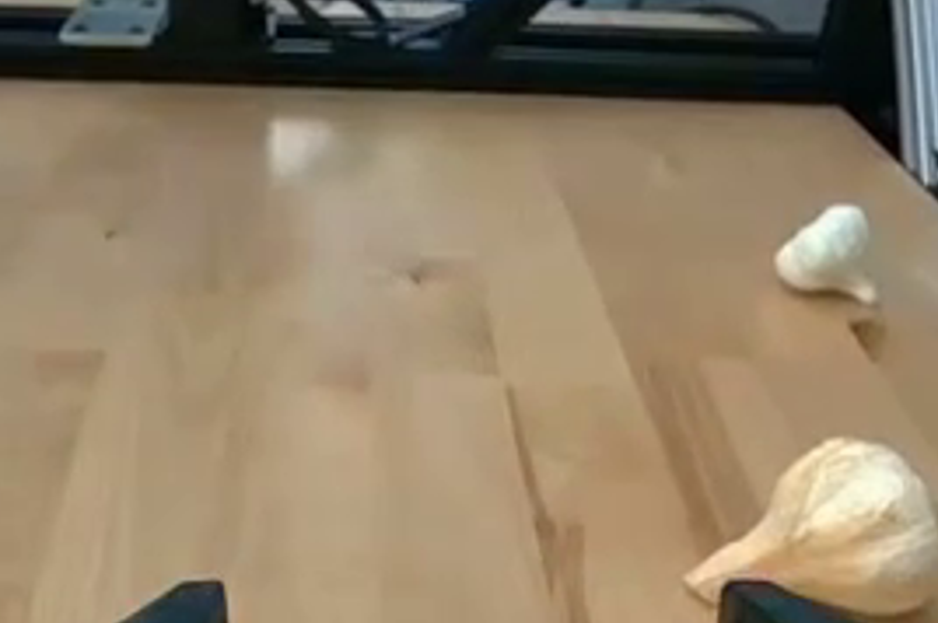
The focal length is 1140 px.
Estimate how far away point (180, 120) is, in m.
0.58
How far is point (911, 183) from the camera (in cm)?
56.3
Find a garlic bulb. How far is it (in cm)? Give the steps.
Location: (820, 257)
Edge pixels: (775, 255), (862, 255)
Size in the image = 862 - 775 = 87 px
Actual size ≈ 3.4 cm
Depth = focal length × actual size / size in the image = 1140 × 3.4 / 87 = 44.6 cm
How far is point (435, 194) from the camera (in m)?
0.52
